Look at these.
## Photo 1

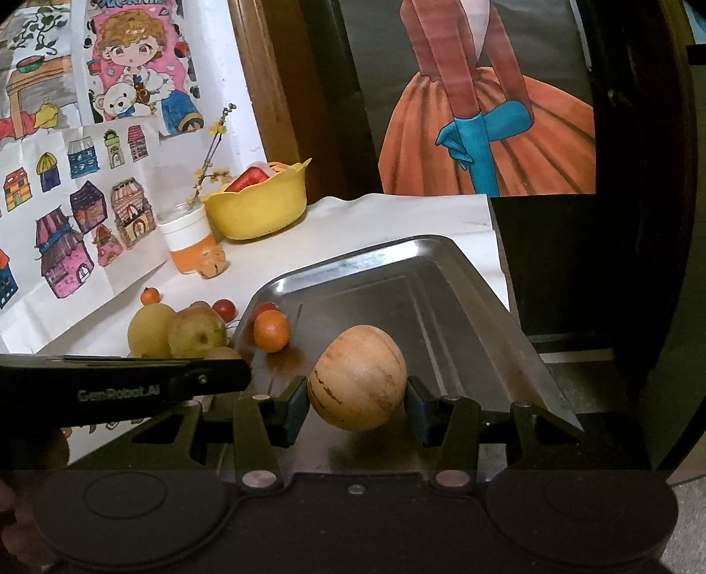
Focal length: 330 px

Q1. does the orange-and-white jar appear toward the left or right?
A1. left

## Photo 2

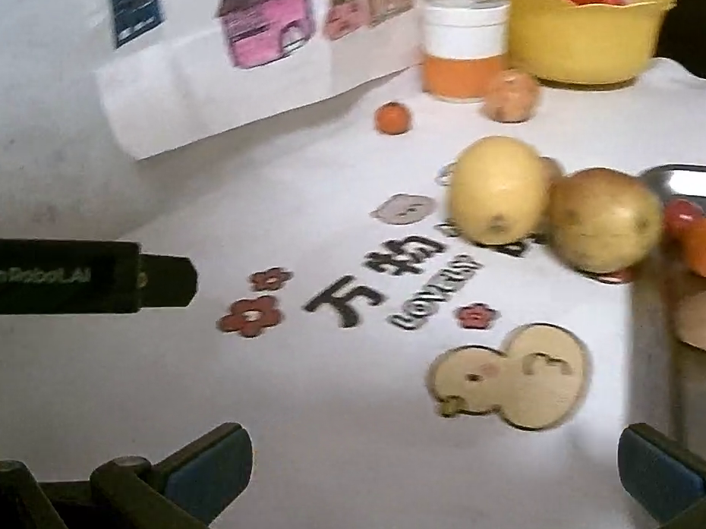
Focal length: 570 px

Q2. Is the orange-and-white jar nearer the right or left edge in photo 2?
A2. right

